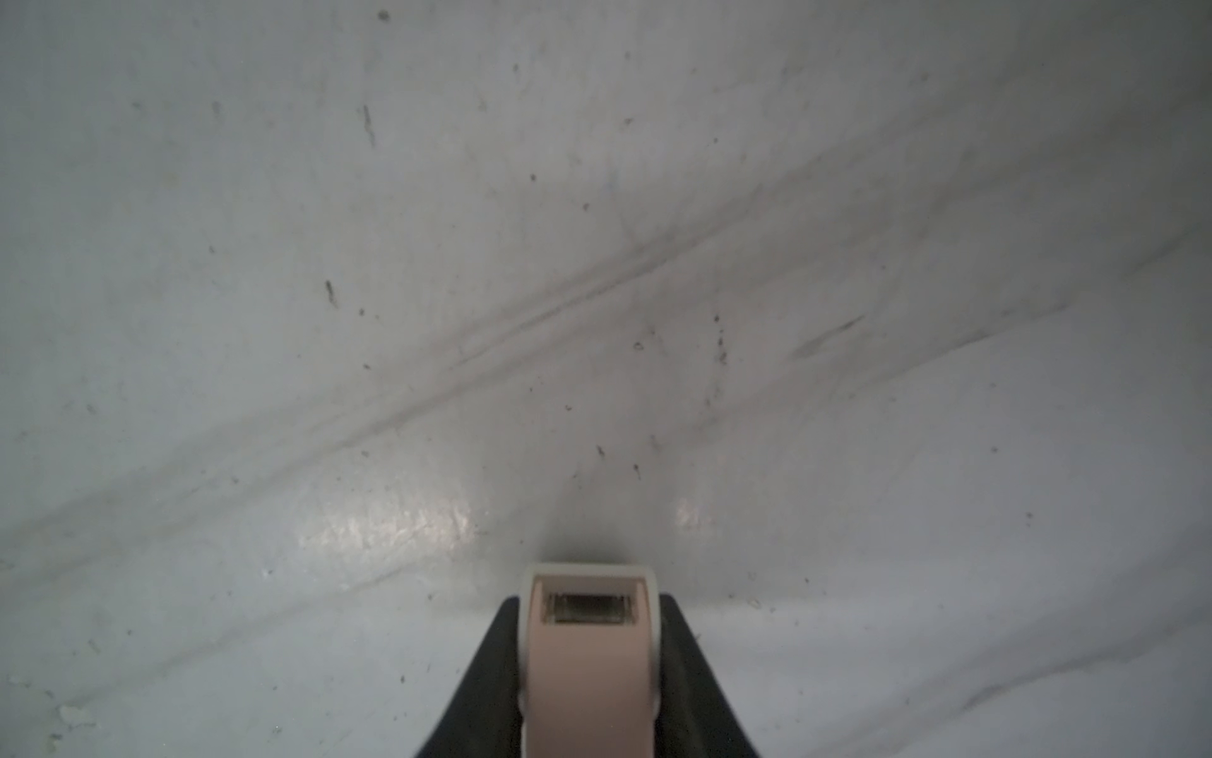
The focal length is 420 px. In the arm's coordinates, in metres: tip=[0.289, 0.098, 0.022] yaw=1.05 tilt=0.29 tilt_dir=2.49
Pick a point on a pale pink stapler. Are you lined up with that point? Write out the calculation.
Pale pink stapler: at (591, 661)
Where the gripper would land: (591, 620)
Error right in the picture ≈ -0.001 m
Error up in the picture ≈ 0.005 m (measured parallel to the ground, though from here the point appears below the landing spot)
Picture right, in the arm's axes = (cos(yaw), sin(yaw)) = (cos(1.05), sin(1.05)) = (0.498, 0.867)
Picture up, in the arm's axes = (-sin(yaw), cos(yaw)) = (-0.867, 0.498)
Move = error right × picture right + error up × picture up = -0.001 × (0.498, 0.867) + 0.005 × (-0.867, 0.498) = (-0.005, 0.002) m
Goal = tip + move = (0.289, 0.098) + (-0.005, 0.002) = (0.284, 0.100) m
Length of the move = √((-0.005)² + 0.002²) = 0.005 m
Lined up (within 0.02 m)? 0.005 < 0.02, so yes
